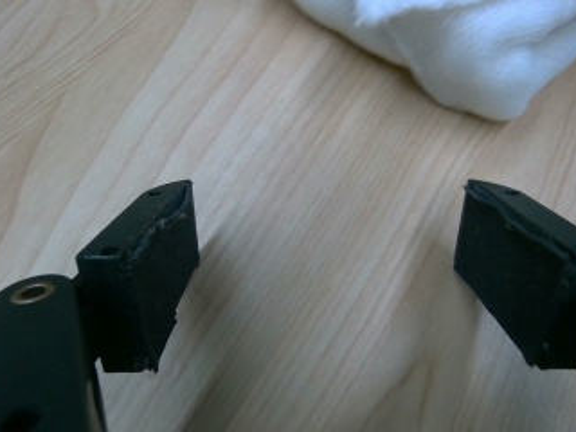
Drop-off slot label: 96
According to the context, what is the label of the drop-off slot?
The drop-off slot label is 96.
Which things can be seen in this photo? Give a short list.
White cloth, black gripper jaws, wood-grain surface
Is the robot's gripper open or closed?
Open
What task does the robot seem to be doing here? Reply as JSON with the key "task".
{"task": "reaching to handle a white cloth"}
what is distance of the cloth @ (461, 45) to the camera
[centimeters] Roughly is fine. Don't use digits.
Ten centimetres
